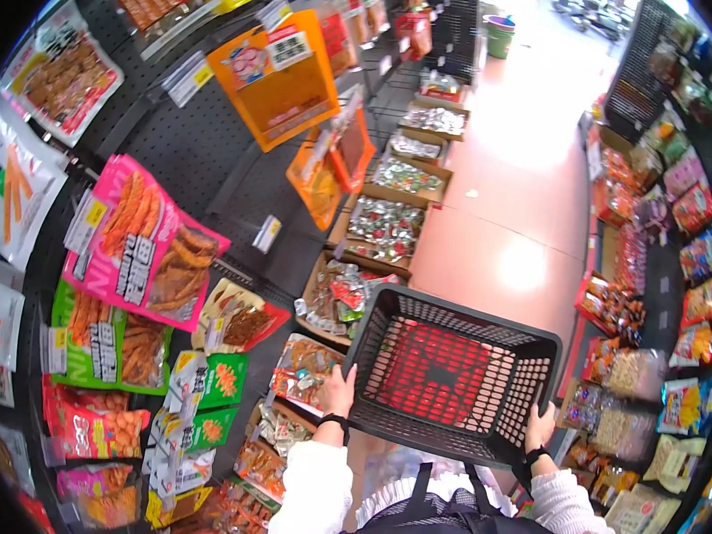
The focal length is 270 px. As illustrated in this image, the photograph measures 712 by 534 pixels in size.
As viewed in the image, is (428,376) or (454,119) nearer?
(428,376)

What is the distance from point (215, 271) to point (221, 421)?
397 millimetres

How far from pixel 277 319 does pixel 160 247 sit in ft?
1.321

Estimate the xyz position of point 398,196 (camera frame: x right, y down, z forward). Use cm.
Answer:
(19.8, -33.0, 124.5)

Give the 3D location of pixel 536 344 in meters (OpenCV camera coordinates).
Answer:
(0.560, 0.241, 0.695)

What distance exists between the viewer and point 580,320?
95.1cm

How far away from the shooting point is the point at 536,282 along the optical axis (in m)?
1.218

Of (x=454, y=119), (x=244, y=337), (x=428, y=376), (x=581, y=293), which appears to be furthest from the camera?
(x=454, y=119)

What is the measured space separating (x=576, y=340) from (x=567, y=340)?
0.100 m

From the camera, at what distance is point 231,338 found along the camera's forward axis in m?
0.575

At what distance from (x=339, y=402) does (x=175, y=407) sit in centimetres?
35.3

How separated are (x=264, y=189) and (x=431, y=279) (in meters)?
1.071

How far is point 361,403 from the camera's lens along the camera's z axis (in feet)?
2.454

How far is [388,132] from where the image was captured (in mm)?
1338

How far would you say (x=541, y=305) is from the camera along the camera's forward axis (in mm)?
1154

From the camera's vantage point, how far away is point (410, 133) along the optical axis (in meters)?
1.378

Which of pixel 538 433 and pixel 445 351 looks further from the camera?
pixel 445 351

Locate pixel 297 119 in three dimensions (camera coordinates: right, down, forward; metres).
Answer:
(-0.125, -0.309, 0.508)

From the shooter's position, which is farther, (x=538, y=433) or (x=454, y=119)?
(x=454, y=119)

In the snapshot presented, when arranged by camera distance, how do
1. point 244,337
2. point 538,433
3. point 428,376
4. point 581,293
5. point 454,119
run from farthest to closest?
point 454,119 > point 581,293 > point 428,376 > point 244,337 > point 538,433

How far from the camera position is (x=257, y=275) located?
31.40 inches

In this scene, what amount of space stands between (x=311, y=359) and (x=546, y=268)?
1285 mm

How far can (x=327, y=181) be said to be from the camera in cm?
69.3
